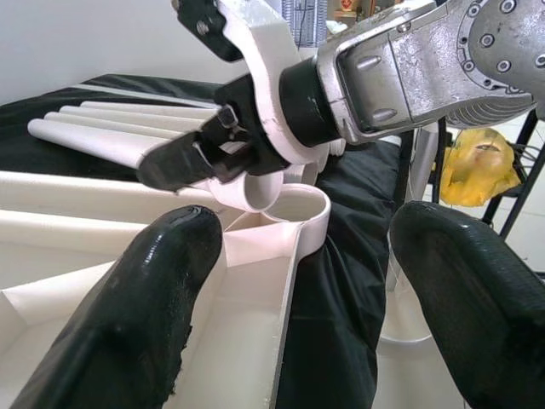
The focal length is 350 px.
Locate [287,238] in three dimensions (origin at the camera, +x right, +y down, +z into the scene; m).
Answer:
(0.007, 0.023, 0.230)

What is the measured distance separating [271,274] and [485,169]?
0.854 metres

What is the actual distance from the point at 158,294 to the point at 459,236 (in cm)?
6.2

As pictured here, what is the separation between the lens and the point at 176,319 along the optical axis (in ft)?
0.234

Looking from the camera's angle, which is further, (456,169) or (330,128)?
(456,169)

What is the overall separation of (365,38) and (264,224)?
14.0 centimetres

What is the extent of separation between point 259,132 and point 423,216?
11.1 cm

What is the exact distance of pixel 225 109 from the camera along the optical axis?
0.587 ft

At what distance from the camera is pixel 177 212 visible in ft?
0.284

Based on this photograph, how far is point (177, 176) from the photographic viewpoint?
206mm

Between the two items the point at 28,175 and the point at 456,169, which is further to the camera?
the point at 456,169

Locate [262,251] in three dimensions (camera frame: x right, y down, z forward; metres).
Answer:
(-0.009, 0.032, 0.227)

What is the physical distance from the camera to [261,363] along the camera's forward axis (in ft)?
0.541

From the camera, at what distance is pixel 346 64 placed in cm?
16.0

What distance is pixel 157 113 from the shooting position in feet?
1.417

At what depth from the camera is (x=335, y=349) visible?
19.8 cm

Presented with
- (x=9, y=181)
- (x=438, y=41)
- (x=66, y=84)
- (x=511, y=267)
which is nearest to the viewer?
(x=511, y=267)
